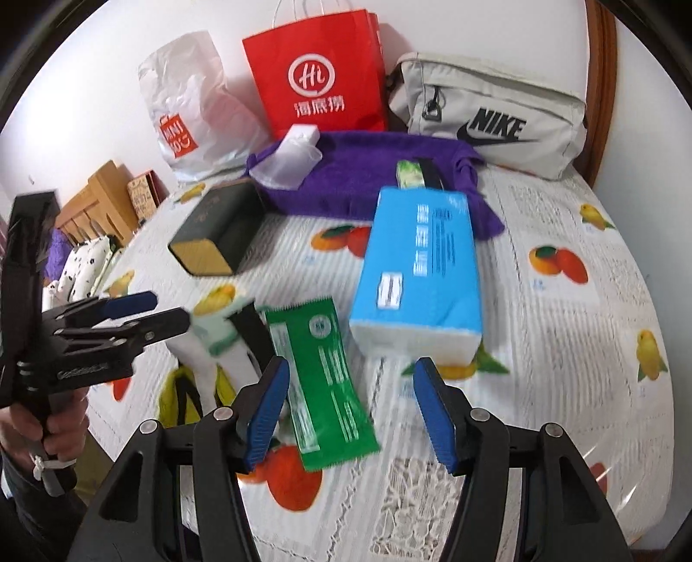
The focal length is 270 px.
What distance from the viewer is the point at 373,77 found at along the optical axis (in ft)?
1.118

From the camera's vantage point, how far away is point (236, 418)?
0.235 feet

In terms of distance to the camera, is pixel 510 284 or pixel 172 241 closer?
pixel 510 284

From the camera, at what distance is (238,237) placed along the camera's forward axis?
0.947 ft

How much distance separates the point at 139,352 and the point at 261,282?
169mm

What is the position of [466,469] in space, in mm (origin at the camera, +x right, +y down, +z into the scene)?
(34, 52, 60)

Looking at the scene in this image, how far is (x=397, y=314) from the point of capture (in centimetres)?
16.4

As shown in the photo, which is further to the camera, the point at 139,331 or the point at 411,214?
the point at 411,214

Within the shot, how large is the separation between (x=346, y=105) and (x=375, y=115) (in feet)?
0.182

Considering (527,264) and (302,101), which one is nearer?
(527,264)

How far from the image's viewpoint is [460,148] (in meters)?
0.344

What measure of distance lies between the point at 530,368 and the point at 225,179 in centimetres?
57.4

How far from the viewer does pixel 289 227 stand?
324 millimetres

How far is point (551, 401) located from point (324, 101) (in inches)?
21.06

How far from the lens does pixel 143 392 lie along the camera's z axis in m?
0.208

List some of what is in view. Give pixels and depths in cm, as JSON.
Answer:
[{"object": "purple towel", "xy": [368, 182], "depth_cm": 35.6}, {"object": "fruit-print tablecloth", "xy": [562, 328], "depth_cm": 19.1}, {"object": "blue plastic-wrapped tissue pack", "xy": [419, 268], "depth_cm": 18.0}, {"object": "flat green foil sachet", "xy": [322, 384], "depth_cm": 18.4}]

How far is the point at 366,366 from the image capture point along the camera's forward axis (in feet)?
0.669

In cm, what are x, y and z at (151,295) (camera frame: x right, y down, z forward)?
(-18.4, 0.1, 19.5)
